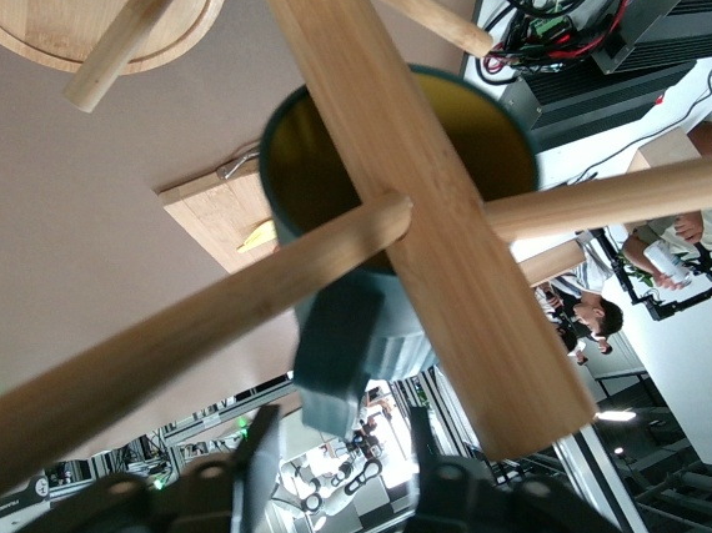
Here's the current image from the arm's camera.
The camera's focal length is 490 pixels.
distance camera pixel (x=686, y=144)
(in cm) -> 101.0
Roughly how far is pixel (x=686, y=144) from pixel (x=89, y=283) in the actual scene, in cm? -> 114.9
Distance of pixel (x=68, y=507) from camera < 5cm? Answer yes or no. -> no
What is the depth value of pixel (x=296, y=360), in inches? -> 4.6
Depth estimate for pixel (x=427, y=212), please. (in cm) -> 9.9
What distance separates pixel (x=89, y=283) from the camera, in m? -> 0.578
